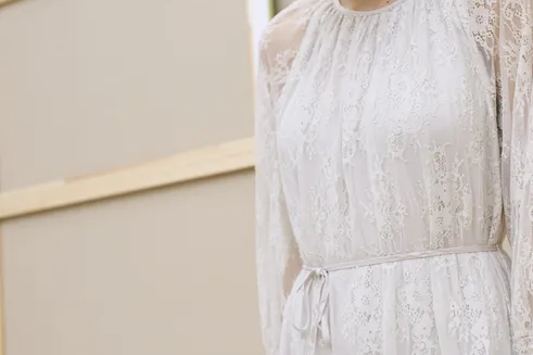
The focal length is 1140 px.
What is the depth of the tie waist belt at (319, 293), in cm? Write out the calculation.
Edge pixels: (296, 279), (500, 252)
Real size ≈ 23.5 cm
Apparent size = √((500 - 296)² + (279 - 252)²) = 206 px
Distance = focal length × real size / apparent size = 1140 × 23.5 / 206 = 130.0 cm
